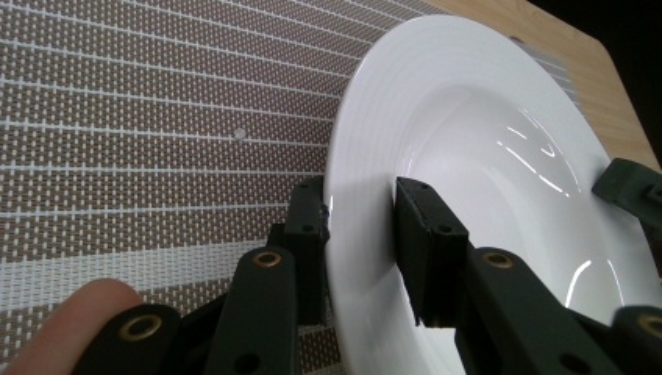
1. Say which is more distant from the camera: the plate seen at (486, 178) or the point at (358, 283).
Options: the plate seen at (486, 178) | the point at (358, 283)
the plate seen at (486, 178)
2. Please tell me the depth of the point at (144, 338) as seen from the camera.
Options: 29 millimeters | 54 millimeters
54 millimeters
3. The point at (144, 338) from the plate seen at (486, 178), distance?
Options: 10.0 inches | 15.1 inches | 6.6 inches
6.6 inches
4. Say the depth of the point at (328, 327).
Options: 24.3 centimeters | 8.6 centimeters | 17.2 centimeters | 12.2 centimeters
12.2 centimeters
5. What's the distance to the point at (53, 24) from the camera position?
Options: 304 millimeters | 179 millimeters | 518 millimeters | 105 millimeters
105 millimeters
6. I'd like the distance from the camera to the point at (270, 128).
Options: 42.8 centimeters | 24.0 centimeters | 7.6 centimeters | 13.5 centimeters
13.5 centimeters
